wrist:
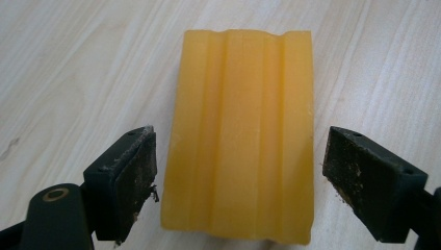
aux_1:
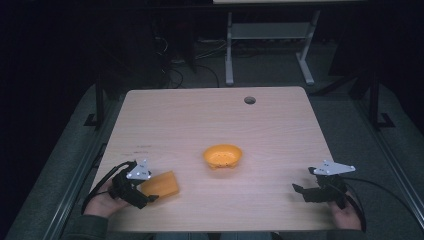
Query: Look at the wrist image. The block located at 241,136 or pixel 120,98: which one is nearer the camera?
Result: The block located at 241,136.
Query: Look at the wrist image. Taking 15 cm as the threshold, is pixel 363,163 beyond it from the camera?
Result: No
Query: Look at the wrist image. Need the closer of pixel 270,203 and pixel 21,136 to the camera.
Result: The nearer one is pixel 270,203.
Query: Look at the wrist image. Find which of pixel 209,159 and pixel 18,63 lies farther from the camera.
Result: It would be pixel 18,63.
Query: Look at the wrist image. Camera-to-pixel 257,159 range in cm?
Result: Its depth is about 10.7 cm.
